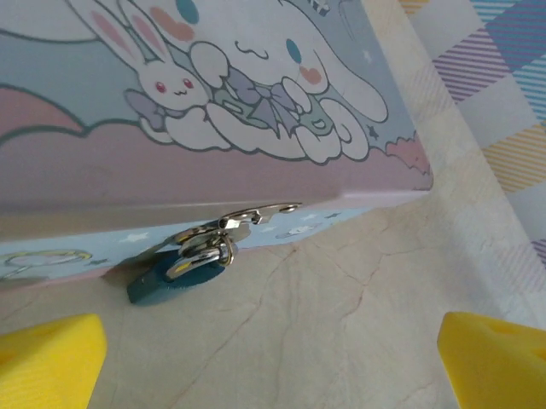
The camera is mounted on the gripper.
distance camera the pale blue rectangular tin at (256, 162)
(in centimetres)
Relative to the camera, the pale blue rectangular tin at (256, 162) sits at a depth of 7.4 centimetres.
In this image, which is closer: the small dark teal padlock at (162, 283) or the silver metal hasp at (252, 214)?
Between the small dark teal padlock at (162, 283) and the silver metal hasp at (252, 214), the one that comes first in depth is the silver metal hasp.
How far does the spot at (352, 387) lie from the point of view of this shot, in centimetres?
From where the picture was taken, the spot at (352, 387) is about 16.4 centimetres away.
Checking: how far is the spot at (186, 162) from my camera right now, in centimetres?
The spot at (186, 162) sits 6.2 centimetres from the camera.
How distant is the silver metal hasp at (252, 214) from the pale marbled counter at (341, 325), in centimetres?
The 3D distance between the pale marbled counter at (341, 325) and the silver metal hasp at (252, 214) comes to 12.1 centimetres.
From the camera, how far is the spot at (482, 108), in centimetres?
Measured from the camera, the spot at (482, 108) is 55.2 centimetres away.
